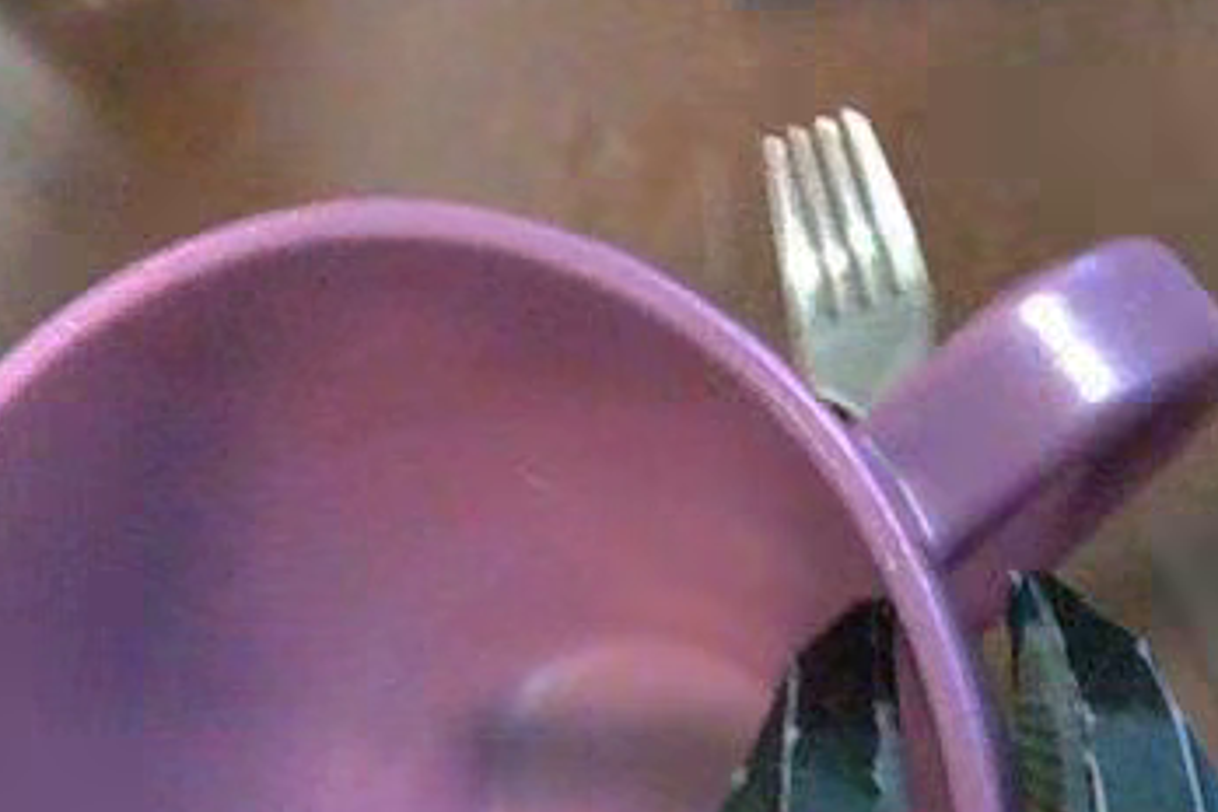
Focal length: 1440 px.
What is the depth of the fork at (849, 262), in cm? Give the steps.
Actual span ≈ 2.7 cm
Edge pixels: (781, 278), (917, 248)
Span in pixels = √((917 - 781)² + (278 - 248)²) = 139 px
Distance = focal length · actual span / span in pixels = 1440 · 2.7 / 139 = 28.0 cm
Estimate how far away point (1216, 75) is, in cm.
26.3
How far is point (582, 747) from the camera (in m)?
0.153
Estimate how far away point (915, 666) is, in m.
0.094
